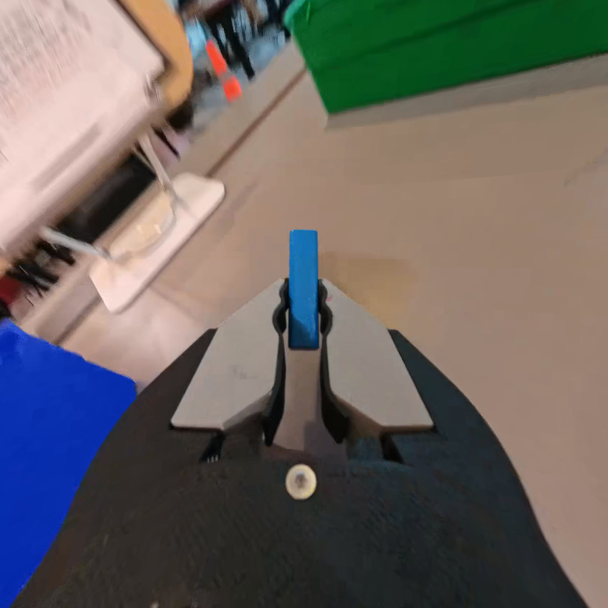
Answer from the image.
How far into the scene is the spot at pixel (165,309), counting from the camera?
About 28.5 cm
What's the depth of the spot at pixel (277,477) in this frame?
About 5.0 cm
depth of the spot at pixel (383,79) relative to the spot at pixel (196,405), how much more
About 21.0 cm
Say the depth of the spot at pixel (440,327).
About 15.7 cm
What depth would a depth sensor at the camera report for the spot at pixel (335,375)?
About 7.7 cm
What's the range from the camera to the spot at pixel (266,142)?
About 38.1 cm
